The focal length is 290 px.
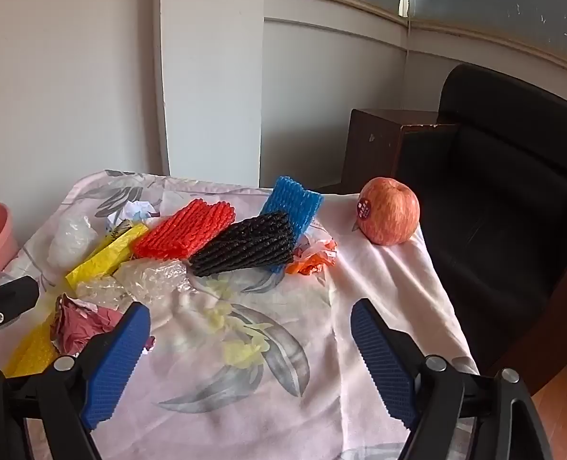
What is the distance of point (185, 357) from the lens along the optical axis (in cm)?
20.4

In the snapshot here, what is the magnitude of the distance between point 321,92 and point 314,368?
3.811ft

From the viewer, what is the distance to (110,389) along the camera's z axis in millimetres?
70

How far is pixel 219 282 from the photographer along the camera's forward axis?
0.918 ft

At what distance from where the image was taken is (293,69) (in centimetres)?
100.8

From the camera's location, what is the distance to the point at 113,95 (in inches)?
23.77

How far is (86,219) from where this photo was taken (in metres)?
0.28

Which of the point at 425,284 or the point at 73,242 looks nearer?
the point at 73,242

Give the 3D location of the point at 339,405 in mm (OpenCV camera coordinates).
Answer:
(44, 126, 182)

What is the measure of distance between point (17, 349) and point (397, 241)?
0.41 m

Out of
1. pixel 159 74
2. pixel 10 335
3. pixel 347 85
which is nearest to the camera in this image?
pixel 10 335

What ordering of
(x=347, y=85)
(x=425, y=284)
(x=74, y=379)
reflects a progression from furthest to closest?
1. (x=347, y=85)
2. (x=425, y=284)
3. (x=74, y=379)

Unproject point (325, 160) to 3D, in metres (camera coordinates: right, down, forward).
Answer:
(0.204, -0.327, 1.355)

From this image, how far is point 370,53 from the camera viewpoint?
117.0cm

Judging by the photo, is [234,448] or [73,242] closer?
[234,448]

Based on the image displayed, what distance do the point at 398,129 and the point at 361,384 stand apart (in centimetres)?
67.2

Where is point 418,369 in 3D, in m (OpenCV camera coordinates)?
(0.042, 0.042, 0.074)

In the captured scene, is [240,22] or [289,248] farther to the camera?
[240,22]

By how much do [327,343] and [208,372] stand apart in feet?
0.33

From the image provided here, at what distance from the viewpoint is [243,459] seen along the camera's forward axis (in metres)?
0.14

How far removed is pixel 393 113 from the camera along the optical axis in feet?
2.71

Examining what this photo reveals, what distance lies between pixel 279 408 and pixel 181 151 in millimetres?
663

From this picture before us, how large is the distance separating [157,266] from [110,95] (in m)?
0.62
